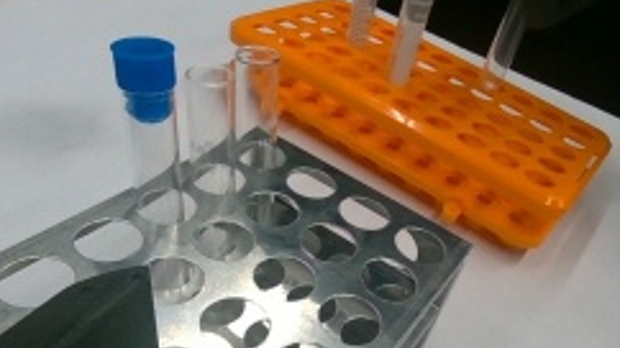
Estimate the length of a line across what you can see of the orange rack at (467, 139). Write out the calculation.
Physical size ~ 23.5 cm
Opposite edges: (234, 26), (574, 201)
Size in the image = sqrt((574 - 234)**2 + (201 - 26)**2) = 382 px
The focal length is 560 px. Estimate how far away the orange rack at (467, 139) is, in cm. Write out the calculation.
Depth = focal length * physical size / size in the image = 560 * 23.5 / 382 = 34.5 cm
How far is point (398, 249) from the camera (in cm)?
19.1
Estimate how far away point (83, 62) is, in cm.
36.7
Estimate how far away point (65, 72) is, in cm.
35.2
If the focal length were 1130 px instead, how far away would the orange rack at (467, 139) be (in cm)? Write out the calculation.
Depth = focal length * physical size / size in the image = 1130 * 23.5 / 382 = 69.5 cm
